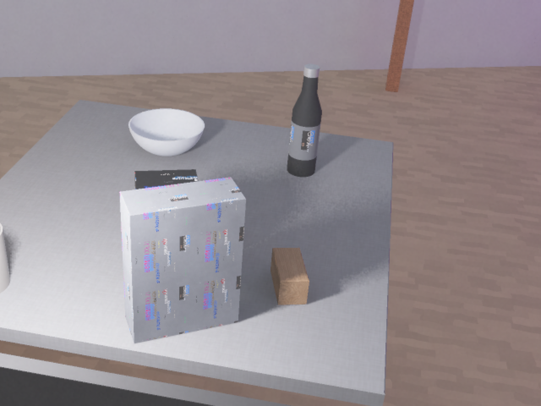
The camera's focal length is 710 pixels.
The bottle @ 305,126 from the block @ 289,276, distance? Use mm.
=> 412 mm
How far away does the bottle @ 305,126 sit from the point where this was shot? Use mm.
=> 1429 mm
Given the surface at 226,289 and the surface at 446,327, return the one farther from the camera.
=> The surface at 446,327
Please report the distance between the lens and the surface at 441,298. Use mm.
=> 2345 mm
Work out how far the surface at 268,318 is from the box @ 182,257. Use mm.
=> 197 mm
Between the surface at 180,290 and the surface at 8,232, how far is it? Use mm.
=> 412 mm
